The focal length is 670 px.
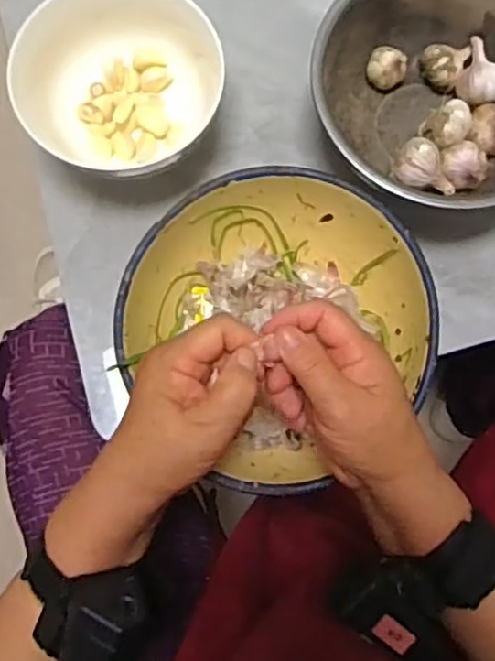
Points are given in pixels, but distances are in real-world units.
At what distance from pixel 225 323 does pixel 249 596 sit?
265 mm

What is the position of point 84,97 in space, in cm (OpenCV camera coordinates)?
(-12.0, -17.2, 49.0)

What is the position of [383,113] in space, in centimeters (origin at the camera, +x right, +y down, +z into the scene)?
(10.7, -17.0, 50.9)

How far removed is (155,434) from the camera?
32.5 centimetres

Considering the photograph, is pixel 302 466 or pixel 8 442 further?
pixel 8 442

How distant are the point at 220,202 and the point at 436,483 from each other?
0.220 meters

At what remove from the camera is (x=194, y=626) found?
0.492 m

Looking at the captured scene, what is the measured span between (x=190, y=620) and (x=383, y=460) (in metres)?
0.243

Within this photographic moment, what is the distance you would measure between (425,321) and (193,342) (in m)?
0.154

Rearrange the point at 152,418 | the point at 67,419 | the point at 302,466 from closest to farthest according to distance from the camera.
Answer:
the point at 152,418 → the point at 302,466 → the point at 67,419

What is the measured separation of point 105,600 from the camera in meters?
0.321

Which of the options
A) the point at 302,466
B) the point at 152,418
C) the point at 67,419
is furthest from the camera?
the point at 67,419

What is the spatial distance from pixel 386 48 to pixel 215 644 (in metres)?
0.452

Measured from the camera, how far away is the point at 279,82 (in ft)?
1.678

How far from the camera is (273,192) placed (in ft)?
1.435

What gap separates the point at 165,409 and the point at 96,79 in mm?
288

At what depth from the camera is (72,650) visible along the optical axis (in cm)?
32.6

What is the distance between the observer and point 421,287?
0.410m

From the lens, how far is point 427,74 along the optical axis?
1.631 feet

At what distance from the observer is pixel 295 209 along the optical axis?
1.467ft

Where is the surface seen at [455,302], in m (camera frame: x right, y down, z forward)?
(0.153, -0.021, 0.486)

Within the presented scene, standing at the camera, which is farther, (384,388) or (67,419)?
(67,419)

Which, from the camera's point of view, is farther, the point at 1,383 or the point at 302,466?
the point at 1,383
